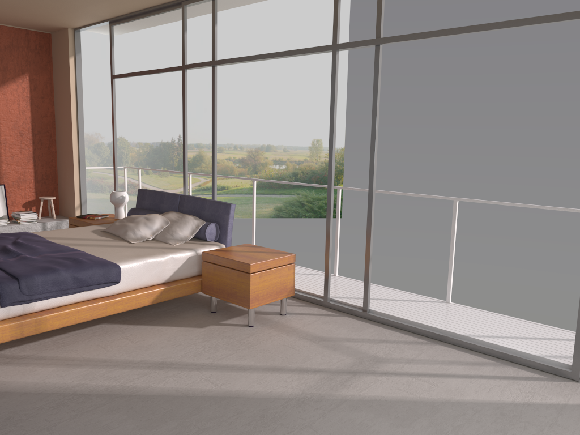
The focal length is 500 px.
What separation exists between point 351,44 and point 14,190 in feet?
19.5

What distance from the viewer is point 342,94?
993 inches

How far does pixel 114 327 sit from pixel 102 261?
1.94ft

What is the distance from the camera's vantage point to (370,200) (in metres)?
4.39

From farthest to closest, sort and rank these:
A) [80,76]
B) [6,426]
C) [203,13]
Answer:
[80,76]
[203,13]
[6,426]

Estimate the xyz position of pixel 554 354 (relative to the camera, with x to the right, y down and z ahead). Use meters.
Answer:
(1.93, 1.00, 3.66)

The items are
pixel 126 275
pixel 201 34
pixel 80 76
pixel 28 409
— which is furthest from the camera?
pixel 201 34

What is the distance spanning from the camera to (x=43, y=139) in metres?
7.96

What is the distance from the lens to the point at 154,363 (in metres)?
3.52

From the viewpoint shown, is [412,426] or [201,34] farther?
[201,34]

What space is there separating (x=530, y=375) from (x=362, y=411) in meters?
1.35

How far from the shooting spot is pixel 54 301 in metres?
3.66

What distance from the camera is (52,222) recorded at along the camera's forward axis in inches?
301

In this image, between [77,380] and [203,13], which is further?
[203,13]

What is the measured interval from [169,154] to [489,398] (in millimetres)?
22785

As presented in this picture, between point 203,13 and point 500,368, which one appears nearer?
point 500,368

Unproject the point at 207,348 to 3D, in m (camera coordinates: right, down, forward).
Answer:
(-0.62, 0.99, 3.81)

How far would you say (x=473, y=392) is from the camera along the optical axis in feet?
10.6

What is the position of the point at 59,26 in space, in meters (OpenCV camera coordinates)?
(-3.39, -2.81, 7.39)

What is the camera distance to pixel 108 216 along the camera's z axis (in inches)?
253

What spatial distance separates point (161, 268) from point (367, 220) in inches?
72.6

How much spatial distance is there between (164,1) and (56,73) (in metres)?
2.95

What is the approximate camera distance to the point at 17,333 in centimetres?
343
